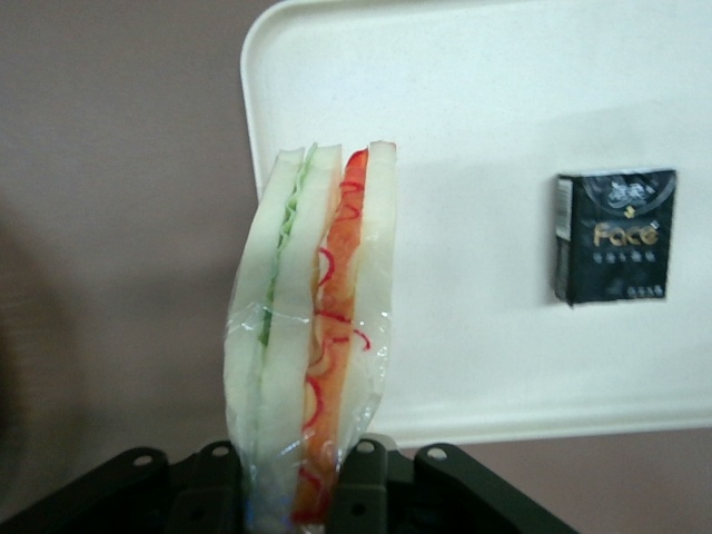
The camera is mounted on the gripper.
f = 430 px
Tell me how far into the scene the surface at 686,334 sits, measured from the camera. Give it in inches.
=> About 10.7 inches.
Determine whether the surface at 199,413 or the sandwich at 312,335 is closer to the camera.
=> The sandwich at 312,335.
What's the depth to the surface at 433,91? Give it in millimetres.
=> About 240 millimetres.
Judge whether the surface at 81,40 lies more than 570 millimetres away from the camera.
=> No.
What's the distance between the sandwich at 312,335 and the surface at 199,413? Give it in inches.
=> About 8.6 inches.
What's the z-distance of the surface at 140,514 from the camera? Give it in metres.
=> About 0.101 metres.
